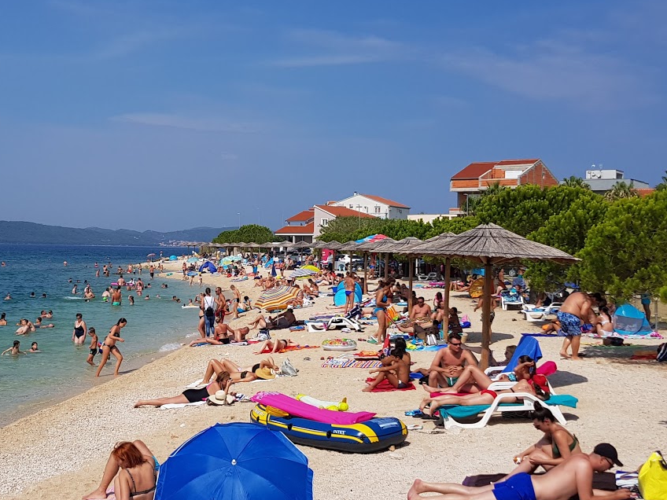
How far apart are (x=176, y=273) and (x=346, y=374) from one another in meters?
55.5

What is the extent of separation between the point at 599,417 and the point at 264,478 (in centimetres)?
541

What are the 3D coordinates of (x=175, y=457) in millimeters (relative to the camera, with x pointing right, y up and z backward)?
(-1408, -1860, -6140)

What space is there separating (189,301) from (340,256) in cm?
1611

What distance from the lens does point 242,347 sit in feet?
59.9

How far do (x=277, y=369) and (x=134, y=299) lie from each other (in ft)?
87.6

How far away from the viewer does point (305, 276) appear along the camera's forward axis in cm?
3416

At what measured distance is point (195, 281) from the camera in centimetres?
5638

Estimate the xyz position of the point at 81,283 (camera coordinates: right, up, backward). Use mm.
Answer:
(-19267, -2594, -51895)

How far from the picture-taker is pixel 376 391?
1156 cm

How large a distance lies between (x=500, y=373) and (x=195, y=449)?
6.59m

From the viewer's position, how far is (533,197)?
24817mm

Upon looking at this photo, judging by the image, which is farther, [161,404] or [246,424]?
[161,404]

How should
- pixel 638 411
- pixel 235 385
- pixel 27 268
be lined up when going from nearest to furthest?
pixel 638 411, pixel 235 385, pixel 27 268

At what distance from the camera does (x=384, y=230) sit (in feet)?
154

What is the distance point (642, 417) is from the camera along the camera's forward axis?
9.64 metres

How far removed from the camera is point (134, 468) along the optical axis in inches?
247

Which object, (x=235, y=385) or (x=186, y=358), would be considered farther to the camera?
(x=186, y=358)

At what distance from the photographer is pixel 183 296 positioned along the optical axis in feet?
134

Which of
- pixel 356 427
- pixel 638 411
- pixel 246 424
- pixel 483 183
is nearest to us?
pixel 246 424

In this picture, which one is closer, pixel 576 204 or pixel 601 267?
pixel 601 267

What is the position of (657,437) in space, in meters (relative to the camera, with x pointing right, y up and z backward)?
(3.65, -2.17, -8.74)

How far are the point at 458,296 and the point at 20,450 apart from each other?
21464mm
